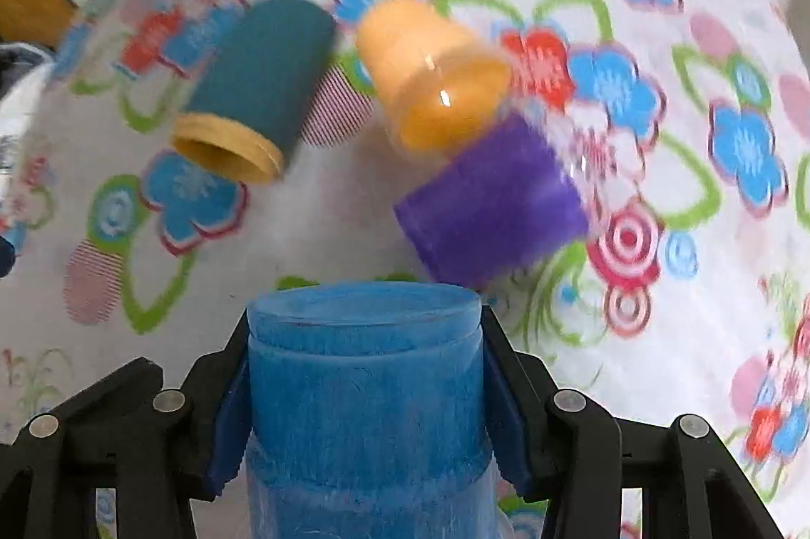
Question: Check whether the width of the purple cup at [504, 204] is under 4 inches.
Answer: Yes

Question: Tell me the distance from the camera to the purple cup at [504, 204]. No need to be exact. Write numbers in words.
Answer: Seven inches

